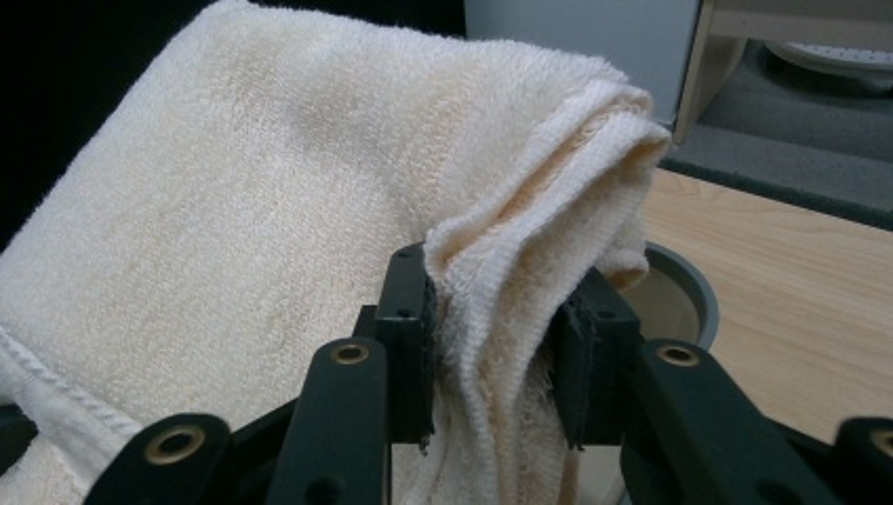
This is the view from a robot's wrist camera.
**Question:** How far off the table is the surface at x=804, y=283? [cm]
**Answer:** It's 0.0 cm up.

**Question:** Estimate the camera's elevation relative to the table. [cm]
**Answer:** The camera is at 25.2 cm.

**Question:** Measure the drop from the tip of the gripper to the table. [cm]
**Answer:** The tips are 16.7 cm up.

